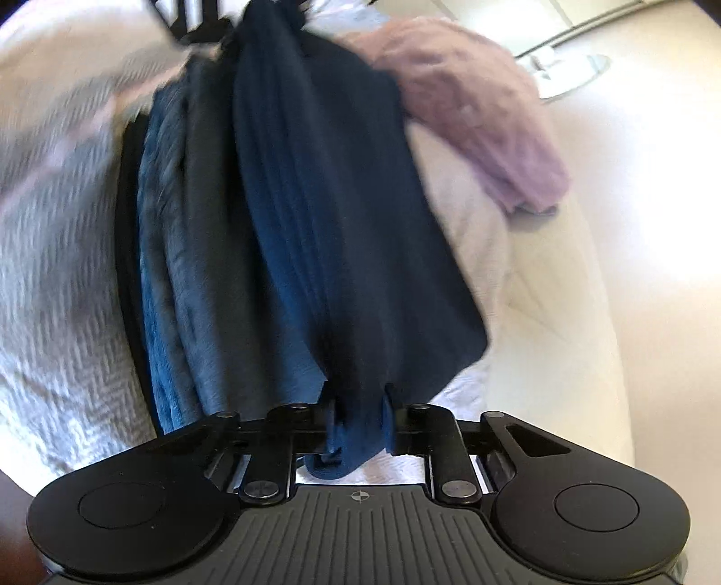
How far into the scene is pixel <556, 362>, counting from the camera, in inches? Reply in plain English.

In camera coordinates, pixel <556, 362> has a depth of 14.1 inches.

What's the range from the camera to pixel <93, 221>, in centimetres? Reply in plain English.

In camera coordinates, pixel <93, 221> has a depth of 15.6 centimetres.

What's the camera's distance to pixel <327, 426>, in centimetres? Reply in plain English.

The depth of pixel <327, 426> is 9.1 centimetres.

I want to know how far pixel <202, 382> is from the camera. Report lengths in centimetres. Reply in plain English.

Seen from the camera, pixel <202, 382> lies at a depth of 11.8 centimetres.

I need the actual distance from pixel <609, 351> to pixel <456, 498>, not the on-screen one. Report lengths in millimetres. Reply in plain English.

The estimated distance from pixel <456, 498> to pixel <609, 351> is 444 millimetres.

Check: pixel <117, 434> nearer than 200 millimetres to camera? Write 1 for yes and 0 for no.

1

